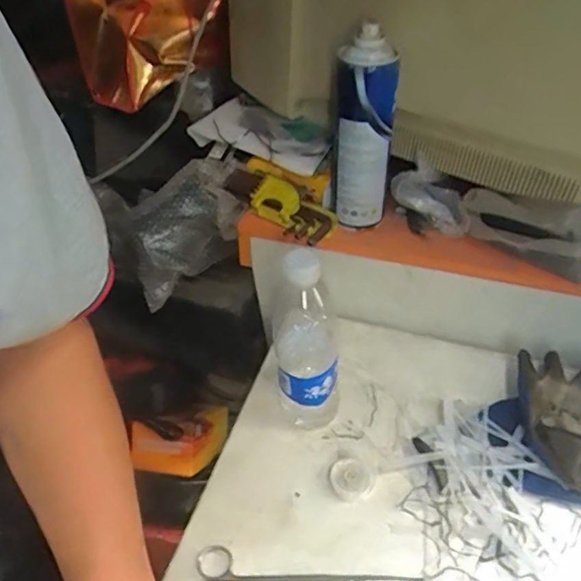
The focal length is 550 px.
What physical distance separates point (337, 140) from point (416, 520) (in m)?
0.412

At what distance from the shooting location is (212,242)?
765 mm

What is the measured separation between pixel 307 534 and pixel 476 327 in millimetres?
315

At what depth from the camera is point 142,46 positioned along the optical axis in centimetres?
78.7

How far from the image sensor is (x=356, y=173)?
2.055ft

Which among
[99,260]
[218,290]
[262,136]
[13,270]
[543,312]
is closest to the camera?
[13,270]

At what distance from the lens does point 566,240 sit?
56.1cm

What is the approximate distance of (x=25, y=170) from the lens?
28.2 centimetres

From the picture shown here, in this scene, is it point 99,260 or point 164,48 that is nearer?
point 99,260

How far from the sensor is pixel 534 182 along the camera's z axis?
56.1cm

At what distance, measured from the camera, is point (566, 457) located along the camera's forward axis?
0.509m

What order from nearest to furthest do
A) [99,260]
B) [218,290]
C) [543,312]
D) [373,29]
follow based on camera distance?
[99,260]
[373,29]
[543,312]
[218,290]

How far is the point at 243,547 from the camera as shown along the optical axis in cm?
49.7

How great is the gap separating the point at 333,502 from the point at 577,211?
0.375m

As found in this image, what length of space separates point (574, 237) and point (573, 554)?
0.995ft

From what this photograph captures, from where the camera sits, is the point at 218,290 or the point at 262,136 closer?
the point at 262,136

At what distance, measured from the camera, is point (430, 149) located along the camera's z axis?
67.3cm

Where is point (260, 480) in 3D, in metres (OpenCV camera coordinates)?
(-0.030, 0.190, 0.544)

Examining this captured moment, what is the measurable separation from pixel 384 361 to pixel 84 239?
41.1 cm

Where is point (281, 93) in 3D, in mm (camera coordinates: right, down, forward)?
(-12, -266, 737)

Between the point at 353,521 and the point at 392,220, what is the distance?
1.158 feet

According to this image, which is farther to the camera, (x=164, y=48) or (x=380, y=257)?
(x=164, y=48)

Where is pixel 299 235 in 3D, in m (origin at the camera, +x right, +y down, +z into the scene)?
(0.011, -0.068, 0.670)
